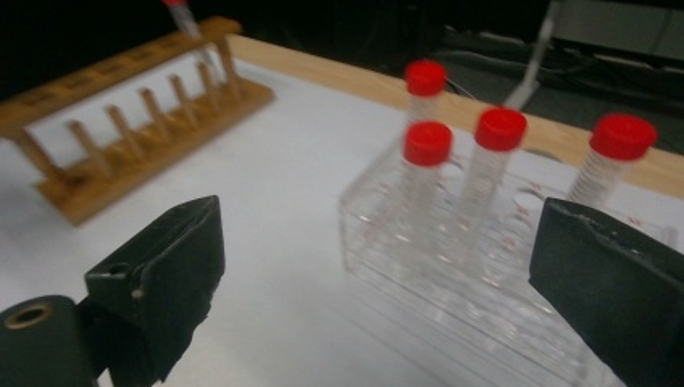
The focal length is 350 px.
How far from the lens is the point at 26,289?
0.826 ft

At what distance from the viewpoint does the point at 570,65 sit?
164.8 centimetres

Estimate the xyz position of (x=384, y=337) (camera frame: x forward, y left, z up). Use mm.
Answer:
(216, -27, -89)

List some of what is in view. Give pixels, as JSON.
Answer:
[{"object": "clear rack", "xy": [447, 241]}]

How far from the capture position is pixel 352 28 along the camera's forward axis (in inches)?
58.06

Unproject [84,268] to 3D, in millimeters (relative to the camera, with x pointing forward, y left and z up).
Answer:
(262, 193, -57)

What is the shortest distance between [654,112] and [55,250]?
1890 mm

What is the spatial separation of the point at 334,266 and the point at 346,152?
0.130m

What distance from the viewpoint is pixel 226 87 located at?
0.410 meters

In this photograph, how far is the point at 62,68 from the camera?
0.825 metres

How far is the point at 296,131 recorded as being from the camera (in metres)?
0.374

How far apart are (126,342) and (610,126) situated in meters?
0.182

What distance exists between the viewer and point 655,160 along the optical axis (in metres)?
0.343

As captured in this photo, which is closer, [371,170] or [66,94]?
[371,170]

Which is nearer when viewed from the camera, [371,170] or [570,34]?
[371,170]

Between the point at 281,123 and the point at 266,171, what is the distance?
0.258 feet

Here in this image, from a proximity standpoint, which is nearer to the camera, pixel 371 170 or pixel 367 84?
pixel 371 170

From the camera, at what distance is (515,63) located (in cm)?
173.9
